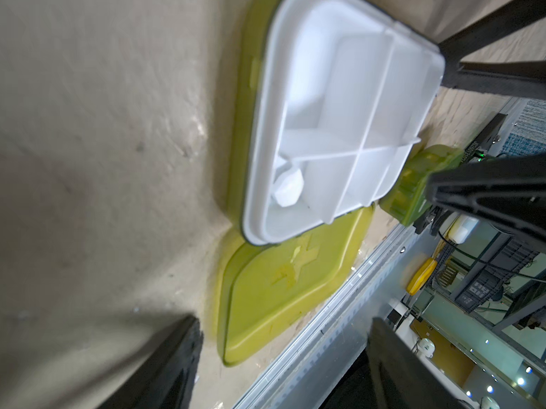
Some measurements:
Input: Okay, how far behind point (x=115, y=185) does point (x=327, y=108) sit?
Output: 2.1 cm.
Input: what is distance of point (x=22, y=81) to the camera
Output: 3.7 cm.
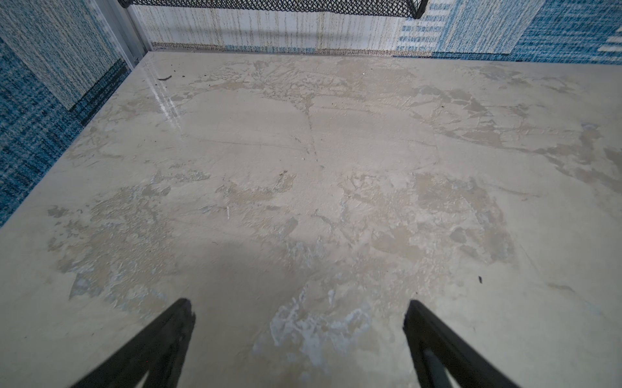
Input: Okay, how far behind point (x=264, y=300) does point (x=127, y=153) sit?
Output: 7.2 cm.
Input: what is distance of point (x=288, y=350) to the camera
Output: 13.1 cm.
